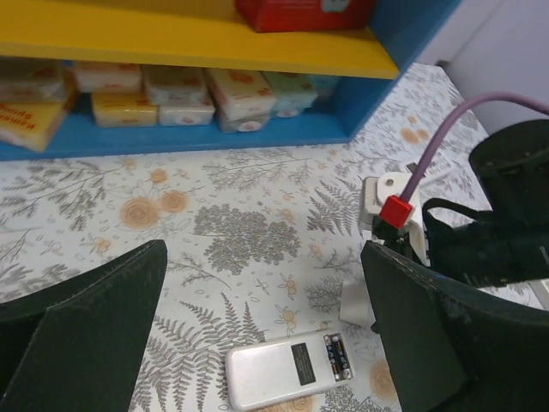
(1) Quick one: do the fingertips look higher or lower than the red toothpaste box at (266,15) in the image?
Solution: lower
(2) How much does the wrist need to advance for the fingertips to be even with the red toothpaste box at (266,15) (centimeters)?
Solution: 30.4
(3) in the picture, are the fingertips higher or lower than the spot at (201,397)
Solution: higher
